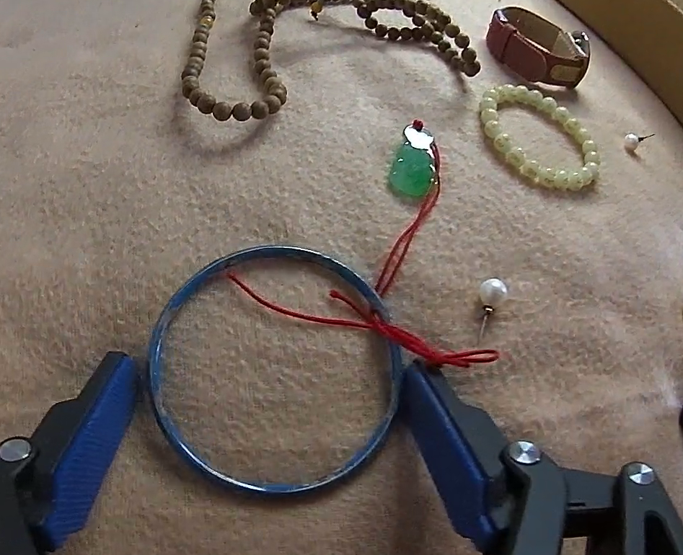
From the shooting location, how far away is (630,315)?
142 millimetres

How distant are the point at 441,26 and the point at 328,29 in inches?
2.29

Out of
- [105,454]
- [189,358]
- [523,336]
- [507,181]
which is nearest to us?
[105,454]

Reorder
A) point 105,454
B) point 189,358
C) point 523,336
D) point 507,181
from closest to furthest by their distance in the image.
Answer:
point 105,454 < point 189,358 < point 523,336 < point 507,181

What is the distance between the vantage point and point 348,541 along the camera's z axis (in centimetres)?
9.7

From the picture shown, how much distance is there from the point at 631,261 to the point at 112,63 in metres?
0.237

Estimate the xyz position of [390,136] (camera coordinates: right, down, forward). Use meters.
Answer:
(0.019, -0.052, 0.161)

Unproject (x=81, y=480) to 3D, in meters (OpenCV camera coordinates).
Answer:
(-0.048, 0.041, 0.069)

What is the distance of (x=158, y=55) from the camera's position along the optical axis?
0.166 m

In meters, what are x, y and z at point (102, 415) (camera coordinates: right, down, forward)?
(-0.051, 0.031, 0.084)

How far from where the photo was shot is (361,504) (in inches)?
4.03

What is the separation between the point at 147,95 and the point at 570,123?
18.8 cm

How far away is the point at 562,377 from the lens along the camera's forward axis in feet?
0.418

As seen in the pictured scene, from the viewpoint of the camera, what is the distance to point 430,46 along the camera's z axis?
0.200 meters

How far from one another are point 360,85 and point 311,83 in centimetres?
2.1

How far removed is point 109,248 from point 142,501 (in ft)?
0.244

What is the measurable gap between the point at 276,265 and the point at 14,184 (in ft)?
0.328

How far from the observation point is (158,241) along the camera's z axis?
125mm

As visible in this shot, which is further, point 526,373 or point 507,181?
point 507,181

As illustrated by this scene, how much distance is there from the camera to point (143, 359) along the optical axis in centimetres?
10.9

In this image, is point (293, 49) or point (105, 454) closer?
point (105, 454)

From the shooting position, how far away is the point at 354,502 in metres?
0.102

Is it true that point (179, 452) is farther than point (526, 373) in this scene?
No
